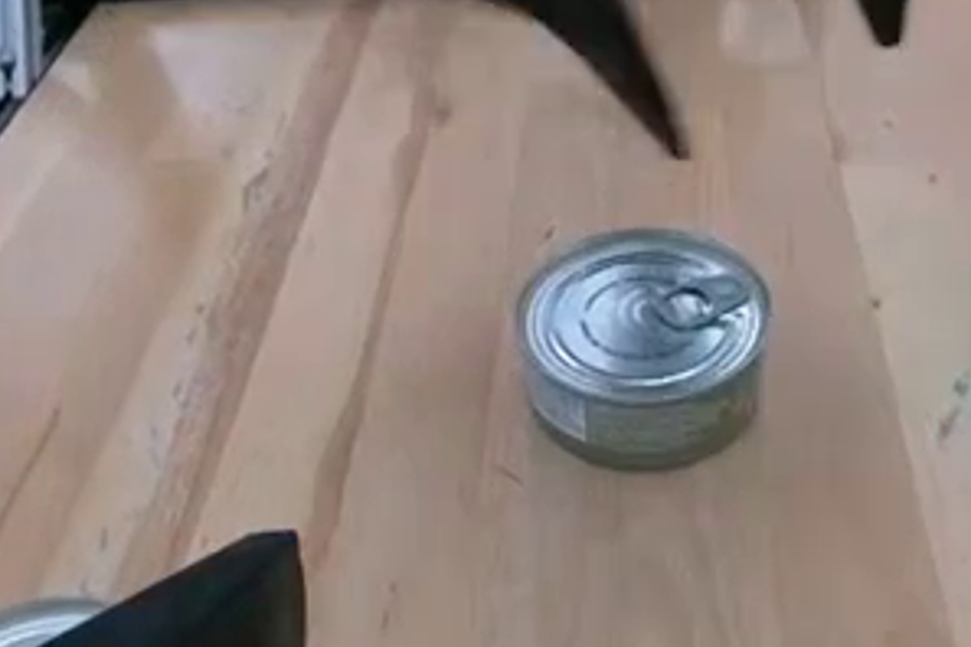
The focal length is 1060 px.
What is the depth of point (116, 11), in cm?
63.6
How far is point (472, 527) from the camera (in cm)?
33.8
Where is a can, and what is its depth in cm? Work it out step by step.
Location: (645, 305)
Edges: (521, 349), (763, 349)
Size in pixels = 763 - 521 = 242 px
Actual size ~ 7.7 cm
Depth = focal length * actual size / size in pixels = 1060 * 7.7 / 242 = 33.7 cm
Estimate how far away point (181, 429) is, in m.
0.382
